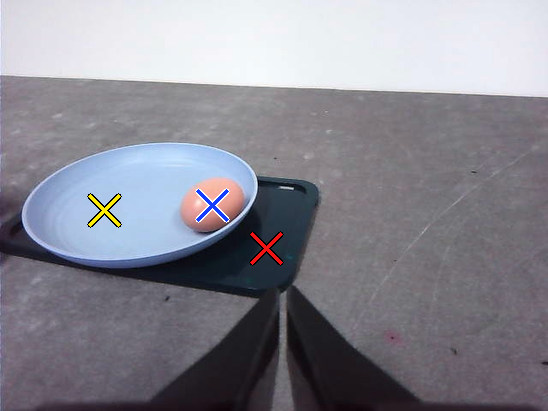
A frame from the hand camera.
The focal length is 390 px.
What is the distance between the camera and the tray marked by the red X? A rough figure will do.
32 centimetres
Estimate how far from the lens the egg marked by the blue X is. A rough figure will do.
31 centimetres
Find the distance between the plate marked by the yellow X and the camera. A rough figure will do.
36 centimetres
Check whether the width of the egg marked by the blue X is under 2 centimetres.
no
